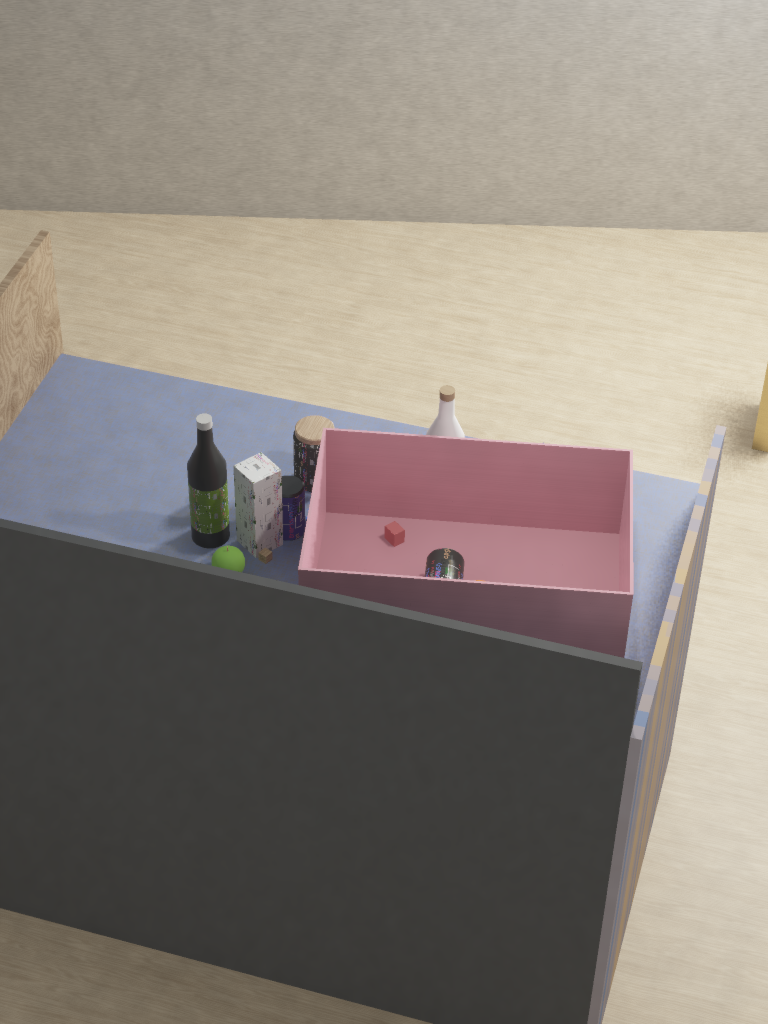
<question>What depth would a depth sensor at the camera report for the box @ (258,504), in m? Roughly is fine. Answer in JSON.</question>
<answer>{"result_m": 3.8}</answer>
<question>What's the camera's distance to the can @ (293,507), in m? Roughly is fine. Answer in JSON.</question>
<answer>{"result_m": 3.9}</answer>
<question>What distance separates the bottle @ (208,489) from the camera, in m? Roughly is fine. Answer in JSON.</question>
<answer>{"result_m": 3.8}</answer>
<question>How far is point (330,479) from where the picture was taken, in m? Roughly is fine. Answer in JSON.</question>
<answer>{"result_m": 3.9}</answer>
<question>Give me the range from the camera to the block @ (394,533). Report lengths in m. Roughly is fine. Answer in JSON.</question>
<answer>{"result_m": 3.9}</answer>
